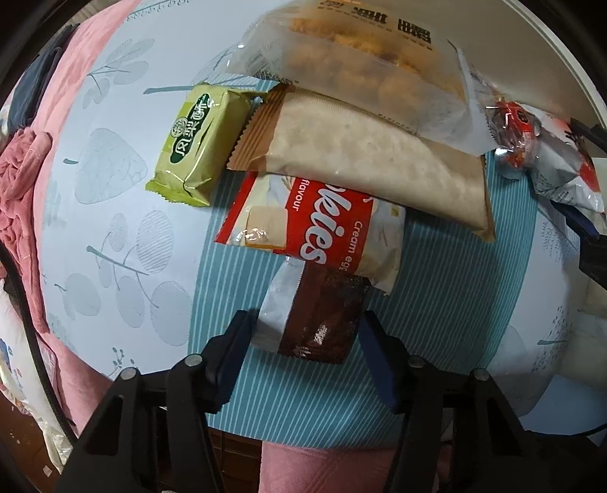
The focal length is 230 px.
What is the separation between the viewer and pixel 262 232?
92mm

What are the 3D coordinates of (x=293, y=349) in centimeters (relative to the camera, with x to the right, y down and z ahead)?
(-0.5, 4.9, 11.7)

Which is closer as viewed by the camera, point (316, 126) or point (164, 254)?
point (316, 126)

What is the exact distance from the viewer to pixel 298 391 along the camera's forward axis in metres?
0.132

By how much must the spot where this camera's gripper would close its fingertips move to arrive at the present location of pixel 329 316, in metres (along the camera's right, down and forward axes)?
(0.014, -0.006, -0.018)

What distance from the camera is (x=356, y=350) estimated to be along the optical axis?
0.128 m

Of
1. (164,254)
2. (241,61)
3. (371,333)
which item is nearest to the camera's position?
(241,61)

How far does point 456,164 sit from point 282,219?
0.085 meters

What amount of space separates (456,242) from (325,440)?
170mm

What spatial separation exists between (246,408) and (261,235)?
4.84 inches

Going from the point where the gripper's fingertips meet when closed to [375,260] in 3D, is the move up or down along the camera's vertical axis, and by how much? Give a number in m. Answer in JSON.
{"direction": "up", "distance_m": 0.034}

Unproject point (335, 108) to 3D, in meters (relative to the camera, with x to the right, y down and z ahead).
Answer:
(0.014, -0.064, 0.085)

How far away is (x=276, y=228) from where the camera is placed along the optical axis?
9.1cm

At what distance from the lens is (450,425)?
0.463 ft

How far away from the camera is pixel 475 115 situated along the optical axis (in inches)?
2.69

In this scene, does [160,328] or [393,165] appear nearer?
[393,165]

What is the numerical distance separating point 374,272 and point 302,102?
80mm

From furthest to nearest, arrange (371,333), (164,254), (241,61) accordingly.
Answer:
1. (164,254)
2. (371,333)
3. (241,61)

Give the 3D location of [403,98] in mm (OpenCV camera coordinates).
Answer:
(41, -65, 72)

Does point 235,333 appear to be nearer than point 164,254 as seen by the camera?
Yes

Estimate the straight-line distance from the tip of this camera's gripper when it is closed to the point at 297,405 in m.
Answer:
0.065

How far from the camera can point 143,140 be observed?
4.33 inches

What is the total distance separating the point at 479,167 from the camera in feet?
0.284

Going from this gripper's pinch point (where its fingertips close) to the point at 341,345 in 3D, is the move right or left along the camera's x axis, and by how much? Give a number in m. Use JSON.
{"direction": "right", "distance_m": 0.021}

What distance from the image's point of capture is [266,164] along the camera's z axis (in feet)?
0.292

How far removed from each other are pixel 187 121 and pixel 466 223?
14.4cm

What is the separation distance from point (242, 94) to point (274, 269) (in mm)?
90
